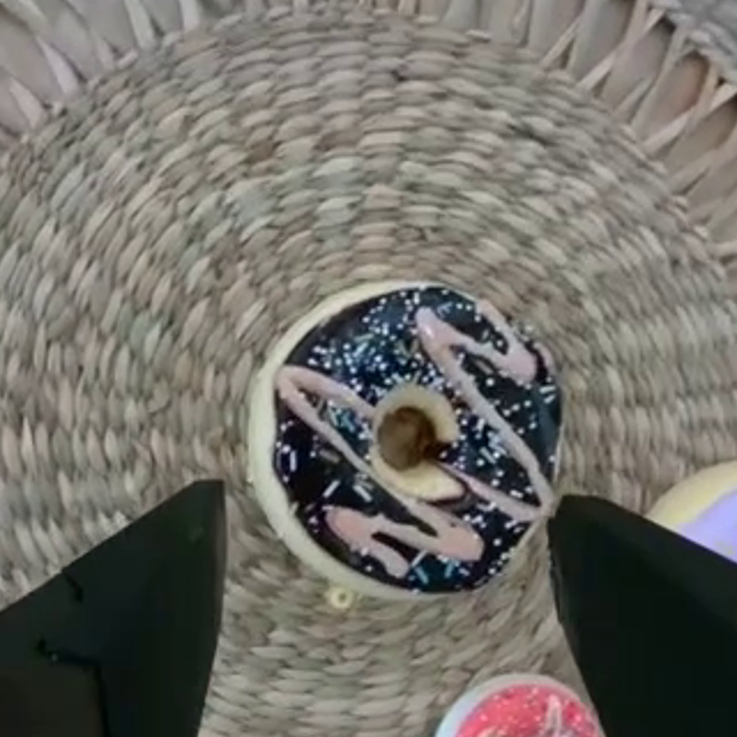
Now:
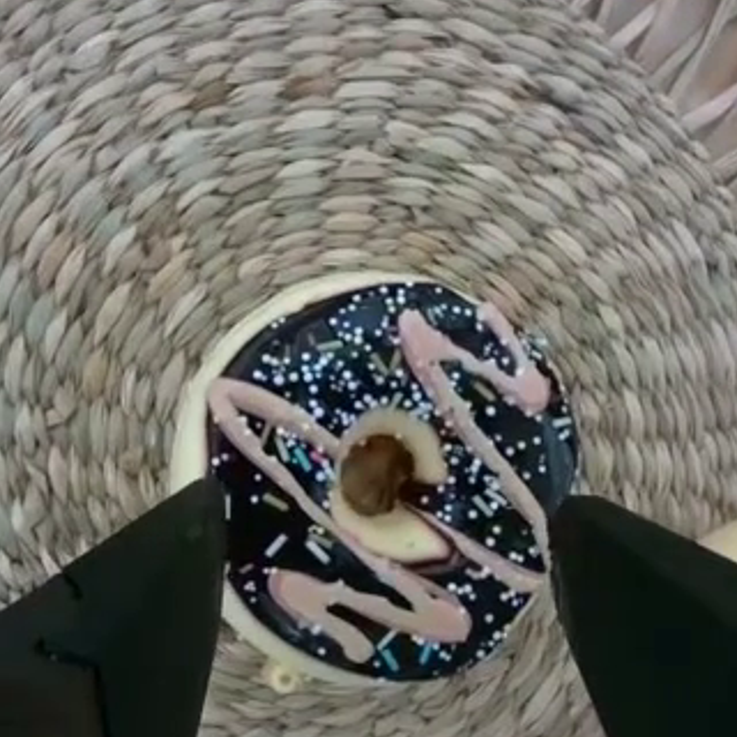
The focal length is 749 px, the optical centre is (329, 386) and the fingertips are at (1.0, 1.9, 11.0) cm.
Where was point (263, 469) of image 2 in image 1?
[319, 431]
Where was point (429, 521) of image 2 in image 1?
[447, 470]
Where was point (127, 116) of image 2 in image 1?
[199, 172]
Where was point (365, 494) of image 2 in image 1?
[396, 452]
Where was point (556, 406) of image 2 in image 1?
[542, 377]
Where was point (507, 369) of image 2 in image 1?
[501, 349]
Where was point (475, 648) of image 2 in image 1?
[487, 566]
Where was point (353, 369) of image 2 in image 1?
[382, 354]
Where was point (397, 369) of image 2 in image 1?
[416, 353]
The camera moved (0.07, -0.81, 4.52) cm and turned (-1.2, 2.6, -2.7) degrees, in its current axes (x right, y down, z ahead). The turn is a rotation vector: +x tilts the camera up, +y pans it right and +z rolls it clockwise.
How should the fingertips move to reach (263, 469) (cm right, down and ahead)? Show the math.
Match in image 1: (319, 431)
Lens distortion: small
Corrected for the turn = (319, 431) rotated by (1.2, -2.6, 2.7) degrees = (283, 414)
Parallax in y = 414 − 469 = -55 px
Pixels from centre = 414 − 386 = 28 px
Depth = (focal length × move down − pixels from centre × move ahead) / parallax = (749 × (-0.81) − 28 × 4.52) / (-55) = (-606.69 − 126.56) / (-55) = -733.25 / (-55) = 13.3 cm
Right of the camera = (x − centre x) × depth / focal length = (263 − 329) × 13.3 / 749 = -1.2 cm
Down from the camera = (y − centre y) × depth / focal length = (469 − 386) × 13.3 / 749 = 1.5 cm
From the fingertips = (right, down, depth) − fingertips = (-1.2, 1.5, 13.3) − (1.0, 1.9, 11.0) = (-2.2, -0.4, 2.3) cm
Between the fingers? no
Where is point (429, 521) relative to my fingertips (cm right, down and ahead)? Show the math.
Match in image 1: (447, 470)
Lens distortion: small
Corrected for the turn = (447, 470) rotated by (1.2, -2.6, 2.7) degrees = (409, 458)
Parallax in y = 458 − 521 = -63 px
Pixels from centre = 458 − 386 = 72 px
Depth = (focal length × move down − pixels from centre × move ahead) / parallax = (749 × (-0.81) − 72 × 4.52) / (-63) = (-606.69 − 325.44) / (-63) = -932.13 / (-63) = 14.8 cm
Right of the camera = (x − centre x) × depth / focal length = (429 − 329) × 14.8 / 749 = 2.0 cm
Down from the camera = (y − centre y) × depth / focal length = (521 − 386) × 14.8 / 749 = 2.7 cm
From the fingertips = (right, down, depth) − fingertips = (2.0, 2.7, 14.8) − (1.0, 1.9, 11.0) = (1.0, 0.8, 3.8) cm
Between the fingers? no
